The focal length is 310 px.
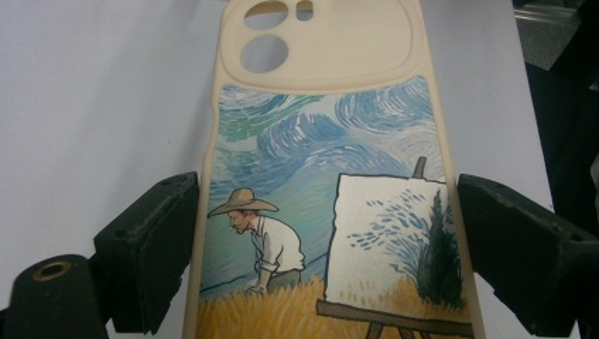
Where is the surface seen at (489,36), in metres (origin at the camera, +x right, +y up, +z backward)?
(0.167, 0.118, -0.268)

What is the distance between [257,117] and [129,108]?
0.172m

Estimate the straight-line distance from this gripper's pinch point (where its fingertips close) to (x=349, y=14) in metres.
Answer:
0.066

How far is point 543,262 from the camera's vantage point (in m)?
0.061

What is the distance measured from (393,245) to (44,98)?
0.868ft

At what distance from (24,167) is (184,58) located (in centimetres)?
13.1

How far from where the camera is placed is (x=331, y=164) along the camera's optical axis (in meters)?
0.088

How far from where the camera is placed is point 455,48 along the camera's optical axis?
26.0 cm

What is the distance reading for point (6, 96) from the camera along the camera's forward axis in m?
0.221

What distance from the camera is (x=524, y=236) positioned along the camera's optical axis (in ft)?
0.215

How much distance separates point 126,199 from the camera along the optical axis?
195mm

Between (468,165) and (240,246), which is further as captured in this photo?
(468,165)

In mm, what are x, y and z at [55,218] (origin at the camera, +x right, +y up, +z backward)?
(-151, -30, -188)

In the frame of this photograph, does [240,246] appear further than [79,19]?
No

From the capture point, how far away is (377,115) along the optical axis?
94 mm

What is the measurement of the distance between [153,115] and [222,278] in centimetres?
18.1

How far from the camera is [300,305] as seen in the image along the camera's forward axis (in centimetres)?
7.3

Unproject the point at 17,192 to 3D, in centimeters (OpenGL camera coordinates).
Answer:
(-17.9, -1.5, -19.3)

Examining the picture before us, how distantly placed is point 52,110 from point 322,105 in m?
0.222

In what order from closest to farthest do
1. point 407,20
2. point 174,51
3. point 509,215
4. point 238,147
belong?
point 509,215 < point 238,147 < point 407,20 < point 174,51

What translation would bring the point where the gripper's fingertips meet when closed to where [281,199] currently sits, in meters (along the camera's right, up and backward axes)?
(-0.014, -0.001, 0.030)

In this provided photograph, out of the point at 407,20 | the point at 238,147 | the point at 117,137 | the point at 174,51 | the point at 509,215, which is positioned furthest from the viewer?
the point at 174,51

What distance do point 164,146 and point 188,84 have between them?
54 millimetres

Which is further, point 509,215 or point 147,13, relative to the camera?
point 147,13

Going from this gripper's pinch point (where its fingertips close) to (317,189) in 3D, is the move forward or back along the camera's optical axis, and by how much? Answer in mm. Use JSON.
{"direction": "back", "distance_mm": 29}

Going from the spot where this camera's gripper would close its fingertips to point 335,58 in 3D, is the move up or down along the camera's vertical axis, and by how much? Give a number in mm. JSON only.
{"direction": "up", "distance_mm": 45}

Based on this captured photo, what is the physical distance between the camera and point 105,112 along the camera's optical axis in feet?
0.720
